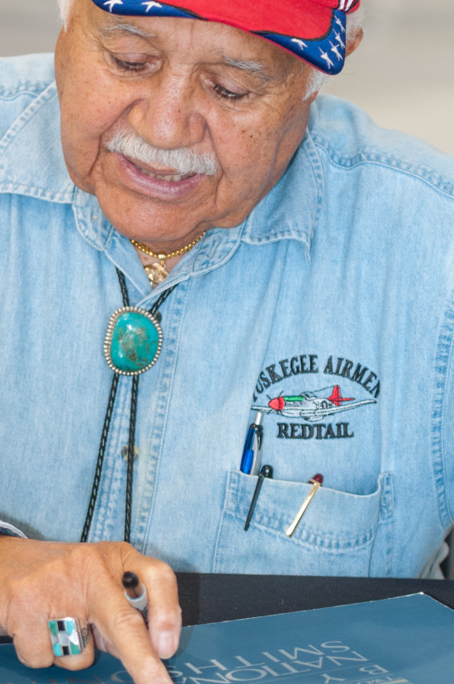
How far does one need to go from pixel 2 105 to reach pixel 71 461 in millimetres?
353

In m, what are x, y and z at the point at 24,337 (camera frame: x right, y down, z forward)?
(-0.19, 0.00, 1.36)

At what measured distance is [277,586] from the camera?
1.14 meters

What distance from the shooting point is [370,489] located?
1.36 meters

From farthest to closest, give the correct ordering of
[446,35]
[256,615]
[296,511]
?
[446,35]
[296,511]
[256,615]

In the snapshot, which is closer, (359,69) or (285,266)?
(285,266)

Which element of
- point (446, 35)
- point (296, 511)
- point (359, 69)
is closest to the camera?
point (296, 511)

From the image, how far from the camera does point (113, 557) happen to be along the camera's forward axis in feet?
3.24

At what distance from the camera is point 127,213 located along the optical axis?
1251 millimetres

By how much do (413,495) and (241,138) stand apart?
1.27ft

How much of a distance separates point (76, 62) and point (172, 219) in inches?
6.1

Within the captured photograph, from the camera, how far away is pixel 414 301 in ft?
4.50

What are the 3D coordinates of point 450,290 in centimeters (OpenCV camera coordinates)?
(20, -5, 136)

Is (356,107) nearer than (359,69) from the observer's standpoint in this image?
Yes

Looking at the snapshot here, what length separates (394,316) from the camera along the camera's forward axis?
1.37 meters

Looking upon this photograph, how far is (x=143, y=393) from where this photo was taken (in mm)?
1342

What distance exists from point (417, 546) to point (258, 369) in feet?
0.76

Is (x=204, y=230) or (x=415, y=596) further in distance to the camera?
(x=204, y=230)

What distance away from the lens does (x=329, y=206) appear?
1.41 metres

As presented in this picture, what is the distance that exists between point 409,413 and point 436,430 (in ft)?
0.10

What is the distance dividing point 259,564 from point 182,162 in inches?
14.7

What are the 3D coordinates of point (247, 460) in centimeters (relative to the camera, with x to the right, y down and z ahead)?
(2, 11, 132)

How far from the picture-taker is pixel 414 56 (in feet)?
29.9
